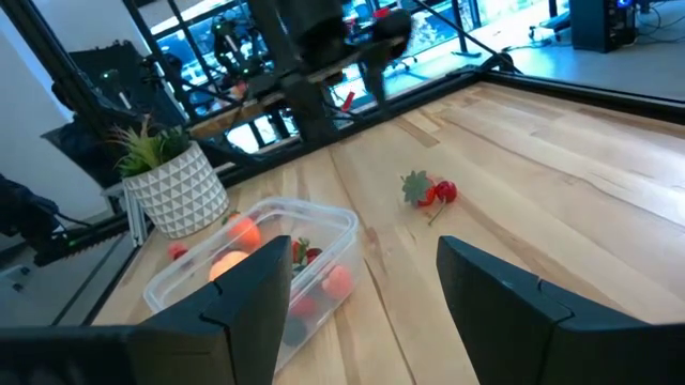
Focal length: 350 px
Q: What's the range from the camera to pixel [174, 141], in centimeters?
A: roughly 57.3 cm
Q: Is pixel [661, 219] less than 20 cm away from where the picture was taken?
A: no
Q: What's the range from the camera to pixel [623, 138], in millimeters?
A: roughly 378 mm
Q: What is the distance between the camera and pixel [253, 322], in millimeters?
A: roughly 67 mm
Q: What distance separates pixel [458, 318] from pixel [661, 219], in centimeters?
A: roughly 28.6 cm
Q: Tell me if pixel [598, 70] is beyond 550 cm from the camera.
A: no
